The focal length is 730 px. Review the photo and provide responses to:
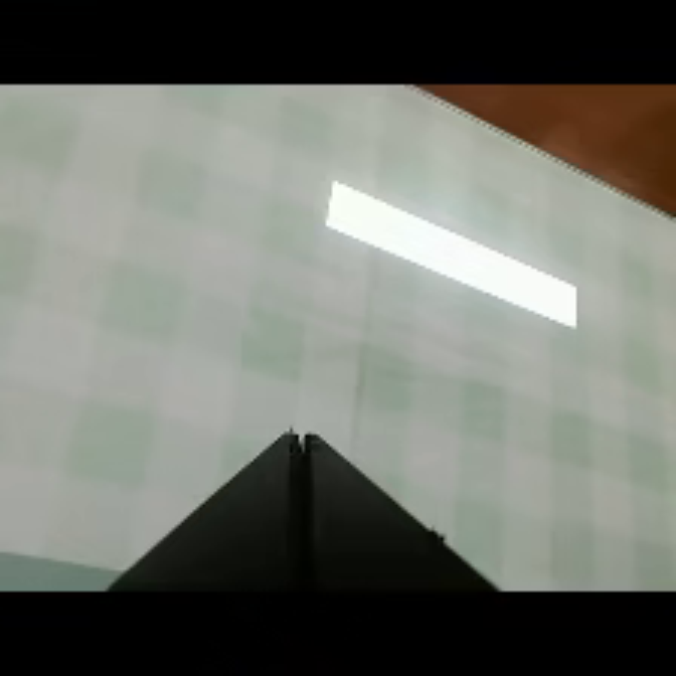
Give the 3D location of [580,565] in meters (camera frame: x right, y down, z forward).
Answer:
(0.175, 0.142, 0.476)

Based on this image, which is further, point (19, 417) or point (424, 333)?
point (424, 333)

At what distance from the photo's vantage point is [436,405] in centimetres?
46.2

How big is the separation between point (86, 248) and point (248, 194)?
10.8 centimetres

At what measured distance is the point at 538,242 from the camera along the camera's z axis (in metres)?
0.551

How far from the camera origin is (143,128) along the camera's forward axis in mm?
425

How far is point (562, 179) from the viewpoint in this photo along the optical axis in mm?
588

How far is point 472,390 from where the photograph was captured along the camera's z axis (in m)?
0.479

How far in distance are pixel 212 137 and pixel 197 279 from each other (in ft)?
0.316

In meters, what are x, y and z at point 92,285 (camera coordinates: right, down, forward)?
(-0.118, -0.034, 0.383)

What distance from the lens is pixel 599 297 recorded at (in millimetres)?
563

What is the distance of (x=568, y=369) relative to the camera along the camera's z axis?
0.525 meters

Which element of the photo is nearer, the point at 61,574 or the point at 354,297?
the point at 61,574

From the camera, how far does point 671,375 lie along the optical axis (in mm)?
574

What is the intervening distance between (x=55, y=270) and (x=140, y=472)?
114 millimetres

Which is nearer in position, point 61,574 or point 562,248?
point 61,574

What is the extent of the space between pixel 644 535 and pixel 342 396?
25.1 centimetres

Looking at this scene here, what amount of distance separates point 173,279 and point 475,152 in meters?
0.270

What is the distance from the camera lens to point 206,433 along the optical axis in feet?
1.271

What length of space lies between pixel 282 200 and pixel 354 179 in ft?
0.198

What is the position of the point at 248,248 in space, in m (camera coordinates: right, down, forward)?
(-0.040, -0.060, 0.434)
